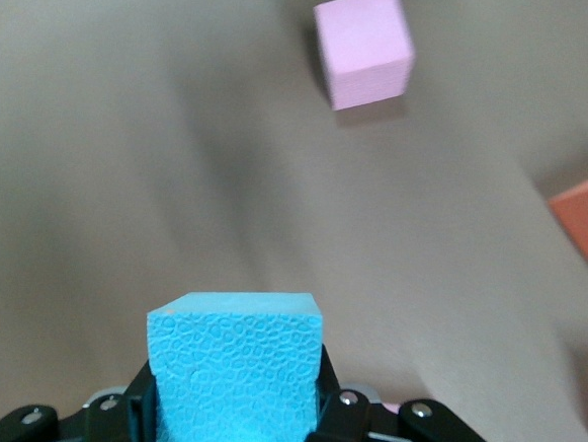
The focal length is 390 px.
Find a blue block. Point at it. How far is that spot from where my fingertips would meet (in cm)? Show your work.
Where the fingertips would meet: pixel (240, 361), depth: about 16.4 cm
Blue block: pixel (236, 356), depth: about 12.8 cm
Ahead = object depth - fingertip depth = 12.8 - 16.4 = -3.6 cm
Right of the fingertips: about 0.1 cm
Down from the fingertips: about -1.5 cm
Total distance = sqrt(ahead^2 + right^2 + down^2) = sqrt((-3.6)^2 + 0.1^2 + (-1.5)^2) = 3.9 cm
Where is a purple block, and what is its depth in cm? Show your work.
Location: (363, 34)
Edges: (322, 58), (410, 37)
Size in the image = sqrt((410 - 322)^2 + (58 - 37)^2) = 90 px
Actual size: about 6.6 cm
Distance from the camera = focal length * actual size / size in the image = 390 * 6.6 / 90 = 28.6 cm
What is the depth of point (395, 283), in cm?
31.8
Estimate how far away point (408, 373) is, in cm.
30.6
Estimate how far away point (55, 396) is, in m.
0.355
